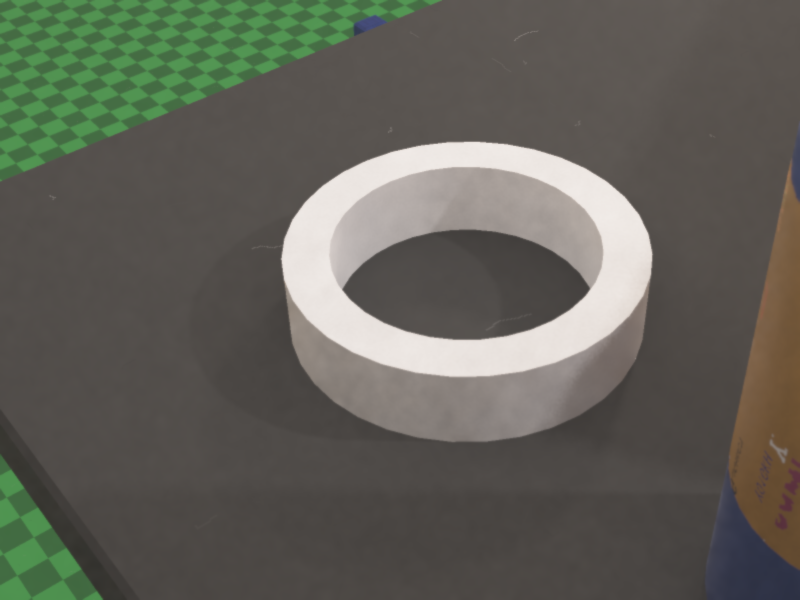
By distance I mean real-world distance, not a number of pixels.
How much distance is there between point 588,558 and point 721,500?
0.039m

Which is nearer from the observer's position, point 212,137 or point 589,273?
point 589,273

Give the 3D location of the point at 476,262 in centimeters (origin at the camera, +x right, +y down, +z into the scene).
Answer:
(2.3, -1.1, 37.6)

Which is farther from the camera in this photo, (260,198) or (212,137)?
(212,137)

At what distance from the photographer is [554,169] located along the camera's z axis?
36.9 cm

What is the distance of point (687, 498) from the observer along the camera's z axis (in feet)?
1.001

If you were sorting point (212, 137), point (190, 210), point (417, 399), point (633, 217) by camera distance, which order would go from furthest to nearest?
point (212, 137) → point (190, 210) → point (633, 217) → point (417, 399)

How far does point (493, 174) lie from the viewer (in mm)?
372

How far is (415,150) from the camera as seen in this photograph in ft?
1.245

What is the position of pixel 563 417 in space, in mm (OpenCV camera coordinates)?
(43, 31, 324)

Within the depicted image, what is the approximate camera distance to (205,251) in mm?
384

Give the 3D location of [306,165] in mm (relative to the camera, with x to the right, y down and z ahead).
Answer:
(-32, -45, 417)

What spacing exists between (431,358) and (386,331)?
0.015 m

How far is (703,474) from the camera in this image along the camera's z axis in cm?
31.0

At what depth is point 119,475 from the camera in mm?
317

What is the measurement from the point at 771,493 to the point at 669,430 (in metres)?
0.085

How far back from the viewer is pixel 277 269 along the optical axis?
0.377 meters

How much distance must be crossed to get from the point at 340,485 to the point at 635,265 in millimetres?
99

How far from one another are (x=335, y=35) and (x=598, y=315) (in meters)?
2.050

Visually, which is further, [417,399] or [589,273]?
[589,273]

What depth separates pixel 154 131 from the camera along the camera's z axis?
43.6 cm

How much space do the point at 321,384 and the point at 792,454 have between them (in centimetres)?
14.4

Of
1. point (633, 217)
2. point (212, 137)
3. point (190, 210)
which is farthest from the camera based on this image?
point (212, 137)
